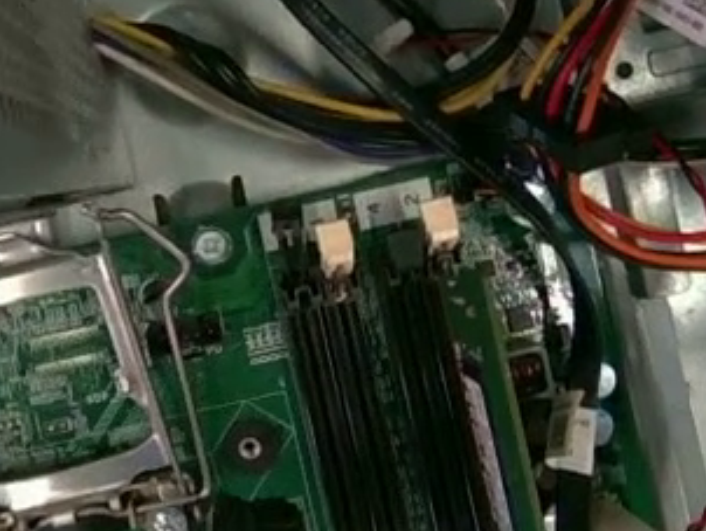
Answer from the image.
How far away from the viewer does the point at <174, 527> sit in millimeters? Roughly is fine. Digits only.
200

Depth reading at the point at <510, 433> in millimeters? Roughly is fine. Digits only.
174

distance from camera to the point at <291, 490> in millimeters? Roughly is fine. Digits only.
204

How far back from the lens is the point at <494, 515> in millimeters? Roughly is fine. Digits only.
198

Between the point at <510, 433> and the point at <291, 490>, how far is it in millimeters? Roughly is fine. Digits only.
54

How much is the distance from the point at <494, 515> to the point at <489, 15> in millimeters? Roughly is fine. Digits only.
108

